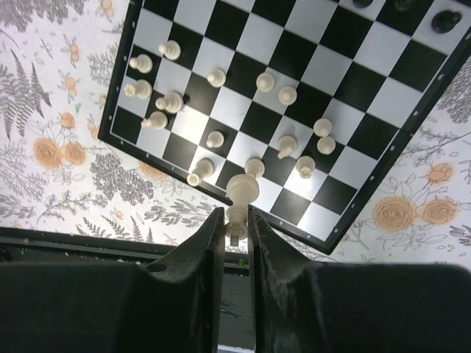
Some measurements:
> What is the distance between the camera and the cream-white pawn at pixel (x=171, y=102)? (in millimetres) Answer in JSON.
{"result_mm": 266}
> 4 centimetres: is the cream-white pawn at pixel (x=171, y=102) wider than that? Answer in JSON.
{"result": false}
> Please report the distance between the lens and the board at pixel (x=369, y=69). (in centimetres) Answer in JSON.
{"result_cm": 23.6}
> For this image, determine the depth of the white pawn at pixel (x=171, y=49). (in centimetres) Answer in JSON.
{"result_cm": 25.7}
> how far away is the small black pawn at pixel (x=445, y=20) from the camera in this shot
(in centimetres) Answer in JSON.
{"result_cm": 21.1}
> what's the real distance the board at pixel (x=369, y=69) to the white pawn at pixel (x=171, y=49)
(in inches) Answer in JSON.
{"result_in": 6.8}
